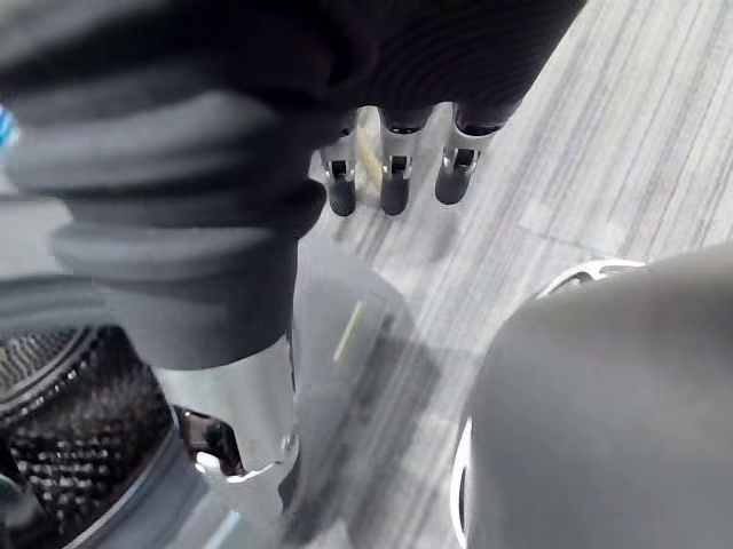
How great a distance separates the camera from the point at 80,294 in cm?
19.5

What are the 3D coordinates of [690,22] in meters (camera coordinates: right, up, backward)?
(0.546, 0.435, -0.542)

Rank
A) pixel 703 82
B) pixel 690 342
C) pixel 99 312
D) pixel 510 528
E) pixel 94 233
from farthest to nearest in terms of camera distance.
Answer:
pixel 703 82
pixel 99 312
pixel 510 528
pixel 690 342
pixel 94 233

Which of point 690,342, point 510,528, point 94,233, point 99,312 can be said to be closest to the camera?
point 94,233

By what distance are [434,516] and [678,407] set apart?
1.748 feet

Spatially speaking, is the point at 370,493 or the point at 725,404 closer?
the point at 725,404

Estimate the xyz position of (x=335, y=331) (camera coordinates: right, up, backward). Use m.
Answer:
(-0.030, -0.059, -0.465)

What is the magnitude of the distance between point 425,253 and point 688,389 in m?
0.528

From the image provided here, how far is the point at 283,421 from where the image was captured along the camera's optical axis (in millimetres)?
89

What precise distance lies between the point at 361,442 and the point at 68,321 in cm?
50.2

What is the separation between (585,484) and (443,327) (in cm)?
51.5

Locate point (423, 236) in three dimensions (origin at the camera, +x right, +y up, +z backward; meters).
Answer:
(0.121, 0.094, -0.637)

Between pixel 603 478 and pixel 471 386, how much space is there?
50.0 cm

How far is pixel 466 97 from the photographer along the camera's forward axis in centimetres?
6.4

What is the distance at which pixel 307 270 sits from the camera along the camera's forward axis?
0.370 metres

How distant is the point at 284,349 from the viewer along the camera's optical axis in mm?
63

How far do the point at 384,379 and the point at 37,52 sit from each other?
0.612 metres

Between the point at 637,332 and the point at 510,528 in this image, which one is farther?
the point at 510,528

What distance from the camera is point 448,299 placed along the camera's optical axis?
59.5cm

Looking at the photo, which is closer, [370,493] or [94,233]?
[94,233]

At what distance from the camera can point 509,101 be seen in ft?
0.227

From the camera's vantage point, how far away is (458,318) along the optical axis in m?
0.581

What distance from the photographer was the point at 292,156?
4.3 centimetres
